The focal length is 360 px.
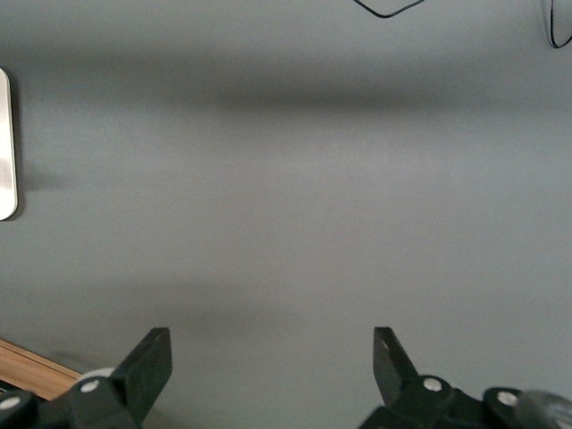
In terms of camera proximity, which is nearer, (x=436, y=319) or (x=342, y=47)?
(x=342, y=47)

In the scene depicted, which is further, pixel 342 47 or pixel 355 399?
pixel 355 399

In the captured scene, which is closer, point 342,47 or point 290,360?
point 342,47

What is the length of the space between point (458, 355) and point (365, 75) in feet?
1.70

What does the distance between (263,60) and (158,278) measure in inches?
15.63

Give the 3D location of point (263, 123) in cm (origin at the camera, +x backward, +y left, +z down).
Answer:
(-57.2, 4.6, -14.2)

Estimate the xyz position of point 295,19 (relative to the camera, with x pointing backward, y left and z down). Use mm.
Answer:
(-553, -6, -299)

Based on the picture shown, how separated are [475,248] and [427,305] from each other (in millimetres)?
127

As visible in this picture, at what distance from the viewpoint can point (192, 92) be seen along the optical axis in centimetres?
56.2

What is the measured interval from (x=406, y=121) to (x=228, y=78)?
0.965 ft

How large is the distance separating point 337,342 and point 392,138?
36.6cm

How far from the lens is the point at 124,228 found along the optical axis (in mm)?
586

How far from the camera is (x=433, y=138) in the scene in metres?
0.58

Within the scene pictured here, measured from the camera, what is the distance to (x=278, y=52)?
1.833 feet

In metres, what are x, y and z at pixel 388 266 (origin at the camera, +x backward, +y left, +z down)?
(-0.615, -0.168, 0.095)

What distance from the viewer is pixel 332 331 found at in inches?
24.69

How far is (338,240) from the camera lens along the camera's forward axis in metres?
0.60

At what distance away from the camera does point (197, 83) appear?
561 mm

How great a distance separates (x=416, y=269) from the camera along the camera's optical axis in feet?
2.02

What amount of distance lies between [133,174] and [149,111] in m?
0.10

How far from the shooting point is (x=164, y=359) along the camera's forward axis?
138mm
